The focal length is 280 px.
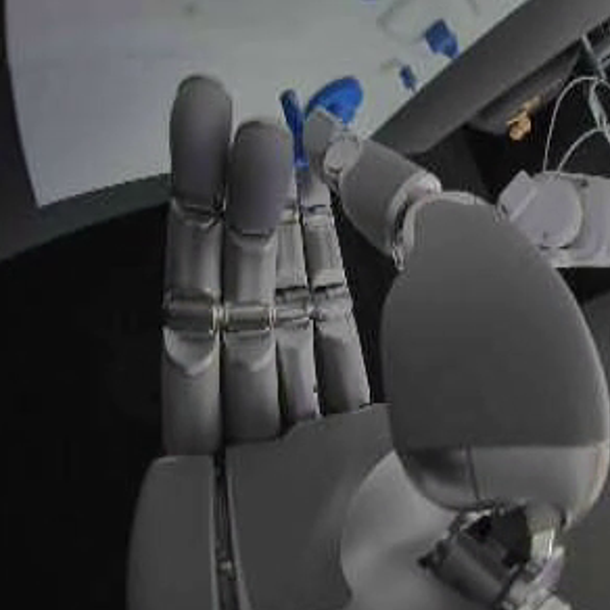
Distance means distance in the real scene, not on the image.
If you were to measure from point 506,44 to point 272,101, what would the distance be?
36.0cm

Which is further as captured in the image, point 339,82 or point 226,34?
point 339,82

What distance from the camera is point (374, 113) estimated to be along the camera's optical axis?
31.3cm

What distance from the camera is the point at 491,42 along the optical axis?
0.244m

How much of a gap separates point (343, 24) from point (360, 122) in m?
0.172

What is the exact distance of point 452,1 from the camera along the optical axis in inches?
5.95

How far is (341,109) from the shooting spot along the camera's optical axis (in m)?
0.230

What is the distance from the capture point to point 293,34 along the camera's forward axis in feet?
0.479

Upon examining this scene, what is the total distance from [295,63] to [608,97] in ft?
4.439

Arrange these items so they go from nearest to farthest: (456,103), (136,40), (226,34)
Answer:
(136,40), (226,34), (456,103)

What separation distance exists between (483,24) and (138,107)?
328 millimetres

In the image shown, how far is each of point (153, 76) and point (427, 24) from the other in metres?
0.217

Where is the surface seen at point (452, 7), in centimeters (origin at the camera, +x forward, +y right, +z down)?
(15.9, 11.7, -20.3)

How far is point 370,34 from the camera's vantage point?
16.9 cm

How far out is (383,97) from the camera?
28.0cm

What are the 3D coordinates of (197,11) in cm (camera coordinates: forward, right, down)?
(10.4, -6.0, -11.0)

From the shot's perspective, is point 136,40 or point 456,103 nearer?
point 136,40

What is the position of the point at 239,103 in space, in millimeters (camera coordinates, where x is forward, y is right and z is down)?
(187, -54, -116)

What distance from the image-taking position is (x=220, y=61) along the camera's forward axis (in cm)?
14.2

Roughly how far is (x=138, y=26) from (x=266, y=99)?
116mm

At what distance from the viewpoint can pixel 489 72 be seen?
1.087 ft

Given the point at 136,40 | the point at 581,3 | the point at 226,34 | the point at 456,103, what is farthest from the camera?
the point at 456,103
